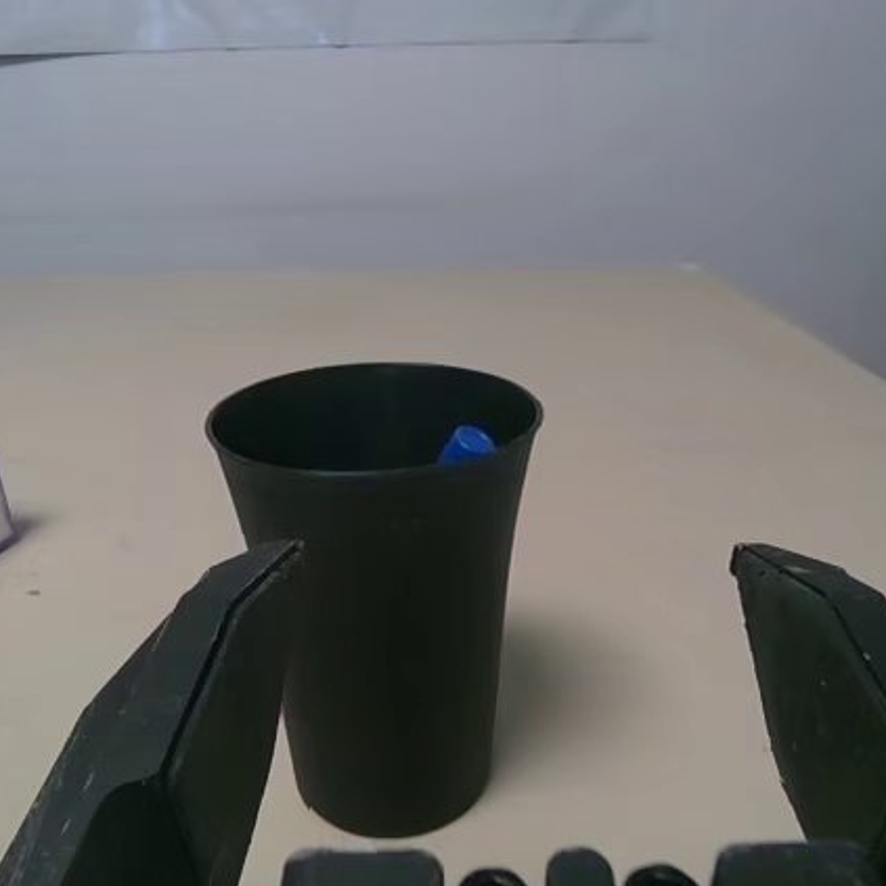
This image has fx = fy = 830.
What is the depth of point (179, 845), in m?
0.08
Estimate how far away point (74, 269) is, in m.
1.44
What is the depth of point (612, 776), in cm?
24.8
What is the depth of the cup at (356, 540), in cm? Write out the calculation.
Real size ~ 12.9 cm
Opposite edges: (317, 810), (382, 365)
Size in the image = sqrt((382 - 317)**2 + (810 - 365)**2) = 450 px
Depth = focal length * real size / size in the image = 830 * 12.9 / 450 = 23.8 cm
